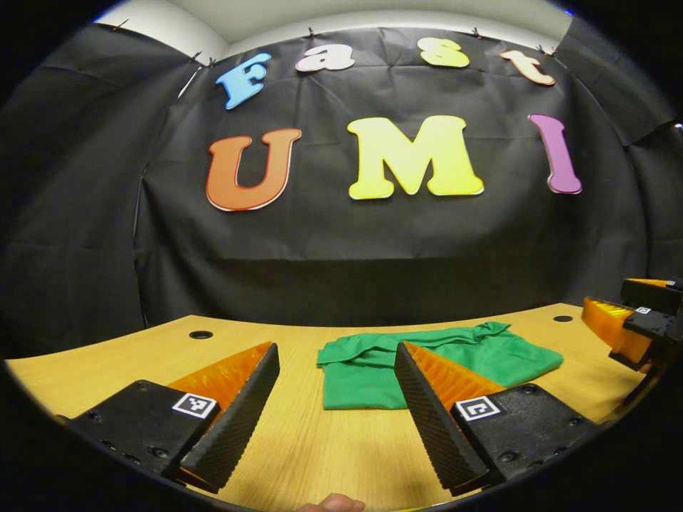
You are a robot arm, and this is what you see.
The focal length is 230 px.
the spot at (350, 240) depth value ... 49.7 cm.
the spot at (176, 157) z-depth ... 52.5 cm.
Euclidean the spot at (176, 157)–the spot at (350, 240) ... 63.6 cm.
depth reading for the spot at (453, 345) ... 34.5 cm.
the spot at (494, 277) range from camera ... 44.6 cm.
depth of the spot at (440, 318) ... 46.4 cm.
